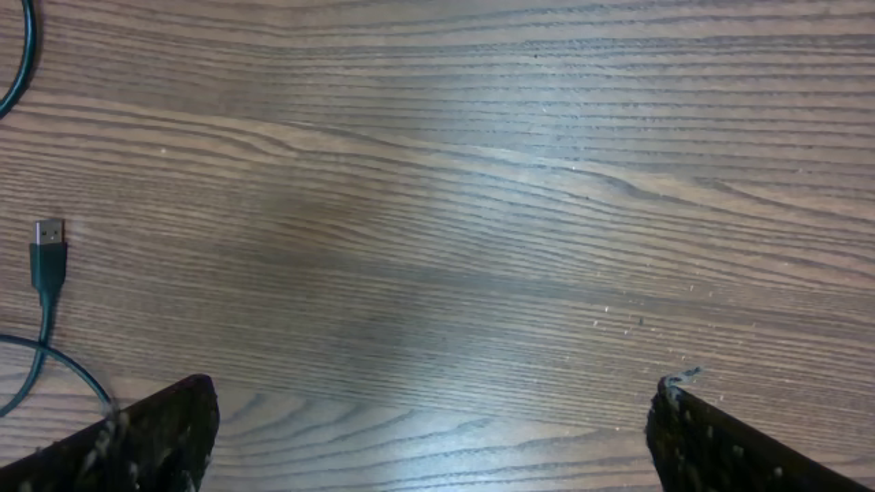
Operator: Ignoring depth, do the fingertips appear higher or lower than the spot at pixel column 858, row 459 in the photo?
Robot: higher
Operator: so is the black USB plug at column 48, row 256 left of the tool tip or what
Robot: yes
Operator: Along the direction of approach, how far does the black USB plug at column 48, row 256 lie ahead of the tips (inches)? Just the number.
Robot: 5.8
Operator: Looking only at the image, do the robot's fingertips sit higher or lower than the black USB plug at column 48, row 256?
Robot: lower
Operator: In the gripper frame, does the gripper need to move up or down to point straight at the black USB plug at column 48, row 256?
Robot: down
